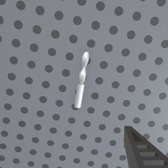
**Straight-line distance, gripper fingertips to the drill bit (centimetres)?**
10.0 centimeters

